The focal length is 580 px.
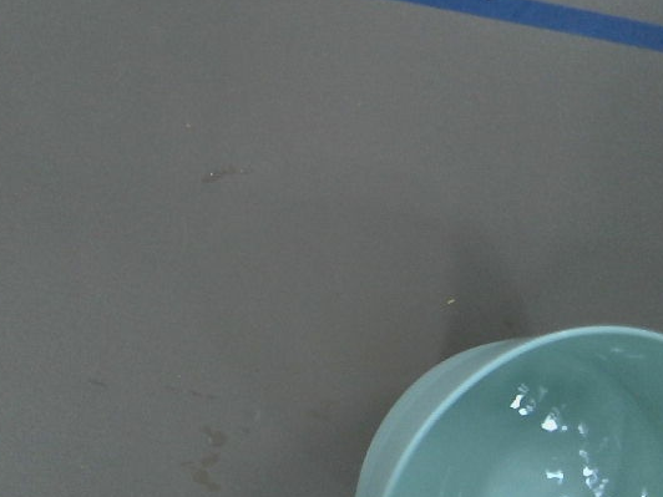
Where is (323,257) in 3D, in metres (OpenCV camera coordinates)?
(-0.003, 0.003, 0.205)

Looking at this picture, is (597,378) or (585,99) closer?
(597,378)

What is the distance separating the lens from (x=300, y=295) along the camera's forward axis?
0.669 feet

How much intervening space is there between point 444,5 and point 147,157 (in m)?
0.119

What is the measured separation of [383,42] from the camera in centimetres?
20.6

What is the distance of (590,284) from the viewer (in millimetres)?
217

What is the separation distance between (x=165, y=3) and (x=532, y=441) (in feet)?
0.640

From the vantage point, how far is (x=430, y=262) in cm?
20.9

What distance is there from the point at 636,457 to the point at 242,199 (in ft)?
0.516

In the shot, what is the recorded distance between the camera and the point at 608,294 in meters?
0.218

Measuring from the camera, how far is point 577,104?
0.215 meters

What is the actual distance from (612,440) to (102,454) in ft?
0.562

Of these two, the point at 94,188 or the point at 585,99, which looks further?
the point at 585,99

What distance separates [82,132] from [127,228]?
0.117 ft

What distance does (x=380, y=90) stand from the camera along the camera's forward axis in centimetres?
20.6

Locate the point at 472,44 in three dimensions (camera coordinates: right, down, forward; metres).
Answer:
(0.051, -0.074, 0.210)

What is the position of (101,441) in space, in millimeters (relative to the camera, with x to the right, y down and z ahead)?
(-78, 66, 196)

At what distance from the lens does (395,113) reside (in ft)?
0.679

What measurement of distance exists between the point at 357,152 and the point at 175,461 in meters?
0.125

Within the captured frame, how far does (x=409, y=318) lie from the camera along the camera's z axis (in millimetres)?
209
